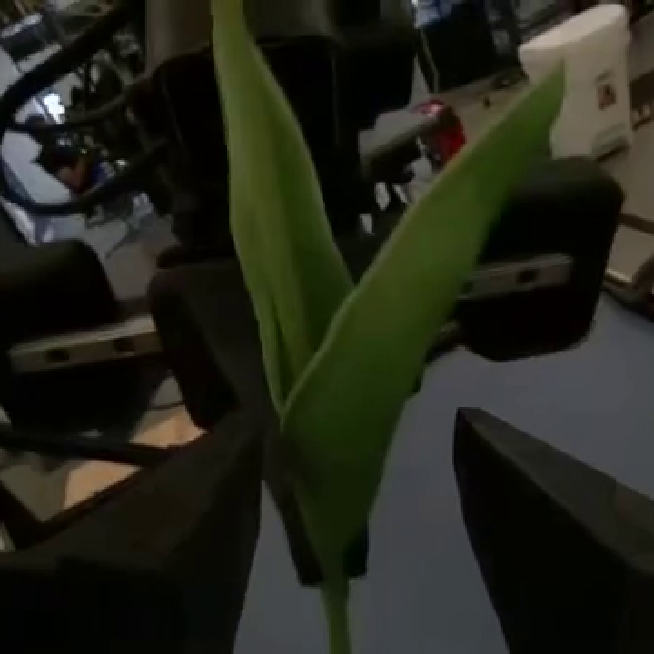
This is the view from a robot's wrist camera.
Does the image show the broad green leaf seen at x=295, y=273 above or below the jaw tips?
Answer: The broad green leaf seen at x=295, y=273 appears above the jaw tips in the image.
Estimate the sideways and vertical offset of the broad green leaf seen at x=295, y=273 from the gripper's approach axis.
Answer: It's 0.013 meters left and 0.027 meters up in the gripper's frame.
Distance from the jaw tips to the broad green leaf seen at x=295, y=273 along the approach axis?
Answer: 0.012 meters from the fingertips.
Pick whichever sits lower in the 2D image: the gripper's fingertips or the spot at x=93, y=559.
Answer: The spot at x=93, y=559 is lower in the 2D image.
